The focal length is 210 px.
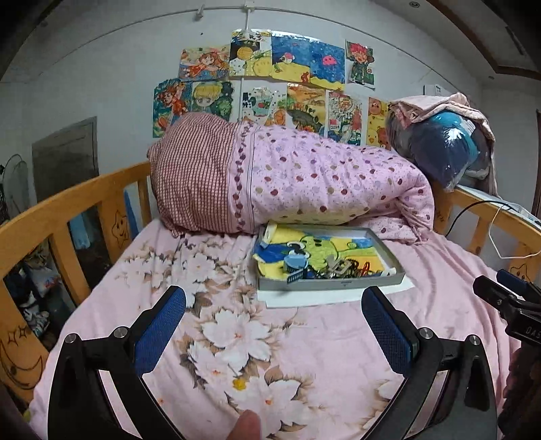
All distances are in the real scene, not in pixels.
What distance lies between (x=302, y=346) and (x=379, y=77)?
5.520 ft

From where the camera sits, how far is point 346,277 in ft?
1.455

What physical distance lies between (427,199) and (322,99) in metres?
0.937

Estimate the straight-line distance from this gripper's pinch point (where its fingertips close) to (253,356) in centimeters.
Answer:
20.7

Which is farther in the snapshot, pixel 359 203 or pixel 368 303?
pixel 359 203

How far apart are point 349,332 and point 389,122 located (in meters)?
0.976

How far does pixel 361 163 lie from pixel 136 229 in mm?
1400

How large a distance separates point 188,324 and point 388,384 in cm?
33.2

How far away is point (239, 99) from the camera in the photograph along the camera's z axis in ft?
3.429

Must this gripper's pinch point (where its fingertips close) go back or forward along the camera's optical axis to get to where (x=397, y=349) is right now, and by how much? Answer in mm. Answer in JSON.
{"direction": "back", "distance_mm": 68}

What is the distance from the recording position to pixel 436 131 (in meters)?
0.518

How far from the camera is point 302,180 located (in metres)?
0.548

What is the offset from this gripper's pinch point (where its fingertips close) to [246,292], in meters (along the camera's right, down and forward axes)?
(-0.048, 0.090, 0.259)

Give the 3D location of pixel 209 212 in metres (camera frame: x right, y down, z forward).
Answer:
(-0.171, -0.044, 0.556)

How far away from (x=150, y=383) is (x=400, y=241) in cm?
74.5

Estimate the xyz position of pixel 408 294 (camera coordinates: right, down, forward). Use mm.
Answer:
(317, 154, 389)

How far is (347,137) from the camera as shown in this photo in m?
1.242

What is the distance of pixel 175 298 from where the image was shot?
9.8 cm

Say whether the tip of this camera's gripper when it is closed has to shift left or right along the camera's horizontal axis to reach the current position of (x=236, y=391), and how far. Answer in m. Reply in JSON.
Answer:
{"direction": "left", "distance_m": 0.045}

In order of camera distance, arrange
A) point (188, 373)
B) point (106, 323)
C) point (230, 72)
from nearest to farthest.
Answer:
point (188, 373) < point (106, 323) < point (230, 72)

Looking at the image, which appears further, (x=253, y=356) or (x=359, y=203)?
(x=359, y=203)

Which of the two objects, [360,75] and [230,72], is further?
[360,75]

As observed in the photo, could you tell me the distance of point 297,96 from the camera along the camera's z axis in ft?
3.563

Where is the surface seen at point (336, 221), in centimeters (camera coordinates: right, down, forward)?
(19.7, -1.9, 60.9)

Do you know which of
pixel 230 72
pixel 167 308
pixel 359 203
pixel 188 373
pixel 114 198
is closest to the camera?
pixel 167 308

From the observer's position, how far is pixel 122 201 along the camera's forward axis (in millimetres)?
471

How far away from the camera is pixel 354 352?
0.888 feet
